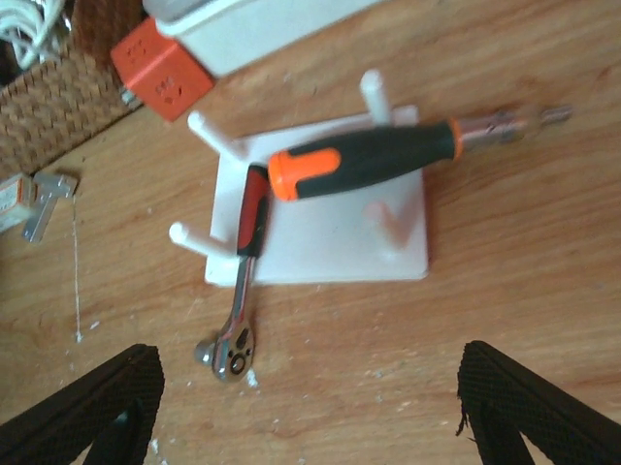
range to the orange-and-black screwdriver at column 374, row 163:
224 millimetres.
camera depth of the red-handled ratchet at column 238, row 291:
258 millimetres.
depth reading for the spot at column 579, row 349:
198 millimetres.
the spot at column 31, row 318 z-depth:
357 millimetres.
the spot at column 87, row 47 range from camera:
324 millimetres.
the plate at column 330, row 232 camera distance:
256 millimetres.
